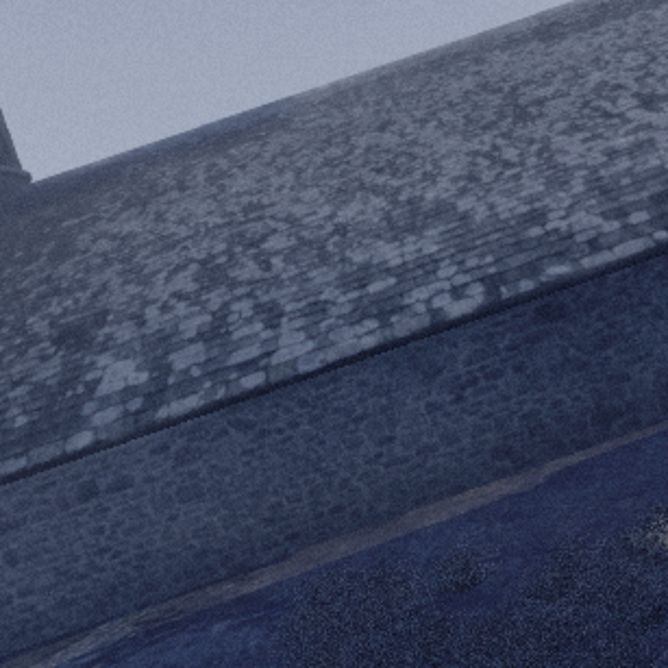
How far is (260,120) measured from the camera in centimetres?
1782

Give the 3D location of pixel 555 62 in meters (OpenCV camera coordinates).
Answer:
(5.33, -6.53, 15.62)

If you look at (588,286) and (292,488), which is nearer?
(588,286)

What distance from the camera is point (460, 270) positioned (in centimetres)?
1214

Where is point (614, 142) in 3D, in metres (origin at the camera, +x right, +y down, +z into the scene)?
(5.59, -3.82, 12.93)

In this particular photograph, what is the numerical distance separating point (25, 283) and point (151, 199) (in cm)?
321

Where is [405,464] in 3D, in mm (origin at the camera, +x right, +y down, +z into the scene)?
(1288, 2179, 12021)

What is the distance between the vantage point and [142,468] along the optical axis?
12.5m

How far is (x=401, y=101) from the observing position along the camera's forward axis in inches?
648

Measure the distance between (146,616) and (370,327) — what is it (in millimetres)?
5850

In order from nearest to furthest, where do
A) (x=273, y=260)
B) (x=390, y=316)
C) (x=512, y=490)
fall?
1. (x=512, y=490)
2. (x=390, y=316)
3. (x=273, y=260)

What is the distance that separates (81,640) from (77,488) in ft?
7.75

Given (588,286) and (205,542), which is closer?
(588,286)

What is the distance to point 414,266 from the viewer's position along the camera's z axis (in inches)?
495

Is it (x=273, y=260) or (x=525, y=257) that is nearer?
(x=525, y=257)

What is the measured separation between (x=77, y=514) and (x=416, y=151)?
9459 millimetres

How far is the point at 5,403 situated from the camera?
13780mm

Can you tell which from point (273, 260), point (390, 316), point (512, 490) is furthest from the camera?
point (273, 260)

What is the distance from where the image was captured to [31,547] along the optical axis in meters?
12.9

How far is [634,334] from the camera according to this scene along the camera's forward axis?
11.4 metres

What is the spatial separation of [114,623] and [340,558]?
4041 mm

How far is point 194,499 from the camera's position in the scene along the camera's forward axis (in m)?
12.5

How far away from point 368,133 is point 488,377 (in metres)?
7.07
